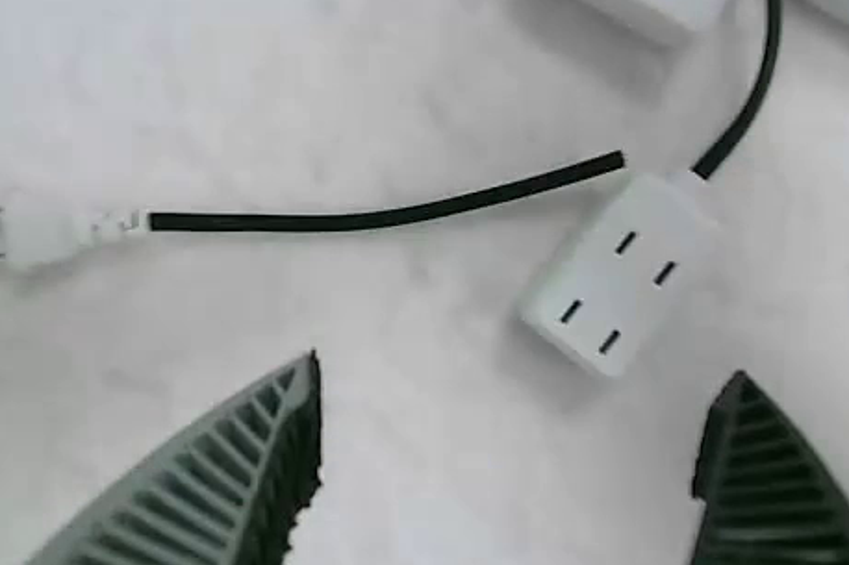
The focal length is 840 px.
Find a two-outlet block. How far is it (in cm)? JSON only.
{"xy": [621, 276], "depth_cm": 20.5}
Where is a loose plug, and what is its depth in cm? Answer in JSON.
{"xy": [26, 234], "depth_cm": 21.6}
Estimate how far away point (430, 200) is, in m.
0.214
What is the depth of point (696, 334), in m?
0.212
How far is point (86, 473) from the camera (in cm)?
22.8
